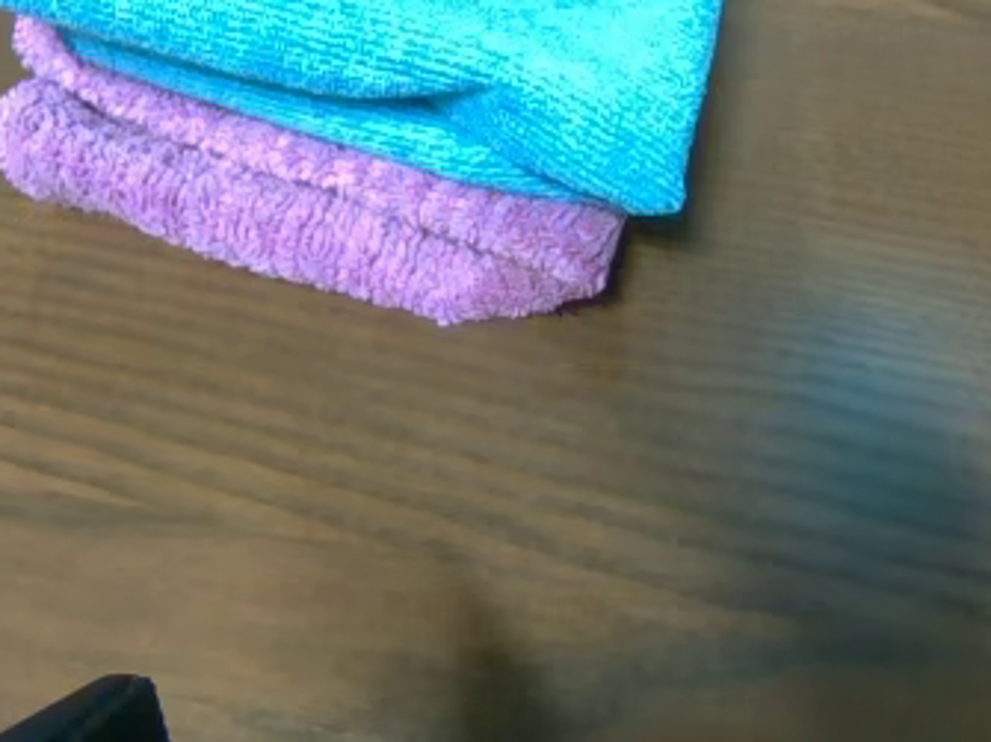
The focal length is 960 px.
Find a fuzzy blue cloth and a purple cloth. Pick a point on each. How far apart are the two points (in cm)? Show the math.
Fuzzy blue cloth: at (427, 1), depth ≈ 18.3 cm
Purple cloth: at (329, 217), depth ≈ 21.2 cm
Offset in the image plane ≈ 4.5 cm
Depth offset = 21.2 − 18.3 = 2.9 cm
Distance = √(offset in the image plane² + depth offset²) = √(4.5² + 2.9²) = 5.4 cm
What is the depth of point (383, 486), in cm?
20.1
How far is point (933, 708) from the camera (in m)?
0.177
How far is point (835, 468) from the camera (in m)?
0.201
